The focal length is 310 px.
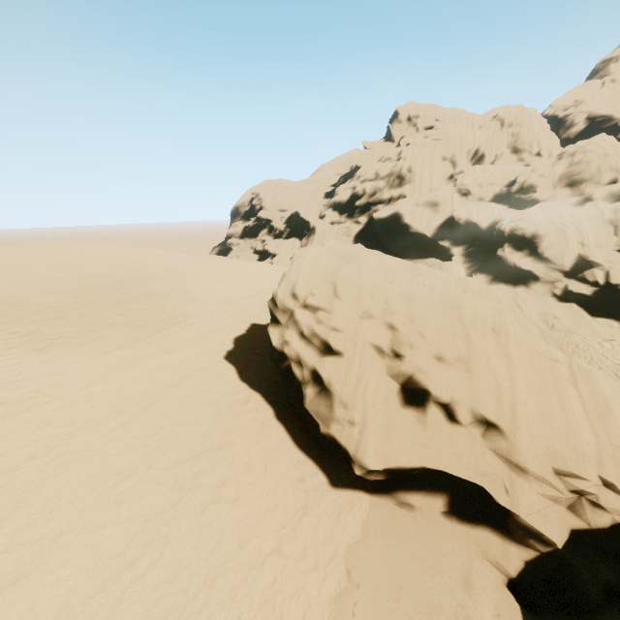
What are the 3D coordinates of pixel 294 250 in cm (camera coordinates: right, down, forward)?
(-244, -969, 5044)

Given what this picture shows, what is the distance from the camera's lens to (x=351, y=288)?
743 centimetres

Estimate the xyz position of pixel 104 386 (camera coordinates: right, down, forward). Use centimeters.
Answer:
(-498, 184, 750)

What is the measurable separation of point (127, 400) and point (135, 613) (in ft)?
13.9

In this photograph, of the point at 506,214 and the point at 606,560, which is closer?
the point at 606,560

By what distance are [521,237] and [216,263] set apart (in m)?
24.2

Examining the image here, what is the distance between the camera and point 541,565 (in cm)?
523

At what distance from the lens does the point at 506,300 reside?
1047 cm

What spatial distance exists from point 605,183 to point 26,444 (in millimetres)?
36454

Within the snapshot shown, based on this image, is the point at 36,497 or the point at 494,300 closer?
the point at 36,497

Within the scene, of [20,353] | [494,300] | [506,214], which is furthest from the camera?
[506,214]

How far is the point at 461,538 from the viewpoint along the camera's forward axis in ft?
18.4

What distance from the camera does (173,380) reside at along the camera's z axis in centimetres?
844

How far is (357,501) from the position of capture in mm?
6348

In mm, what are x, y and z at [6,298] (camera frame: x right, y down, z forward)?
(-10218, -375, 10430)

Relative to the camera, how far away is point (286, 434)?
7609mm

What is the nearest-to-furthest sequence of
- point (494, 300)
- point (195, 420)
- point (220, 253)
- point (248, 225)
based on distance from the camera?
point (195, 420), point (494, 300), point (248, 225), point (220, 253)

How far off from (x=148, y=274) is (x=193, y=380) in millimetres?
9937

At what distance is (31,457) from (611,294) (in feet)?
85.6

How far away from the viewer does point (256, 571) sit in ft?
15.9

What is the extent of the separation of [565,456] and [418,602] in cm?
339

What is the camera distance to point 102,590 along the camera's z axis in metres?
4.16

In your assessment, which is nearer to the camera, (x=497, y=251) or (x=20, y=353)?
(x=20, y=353)
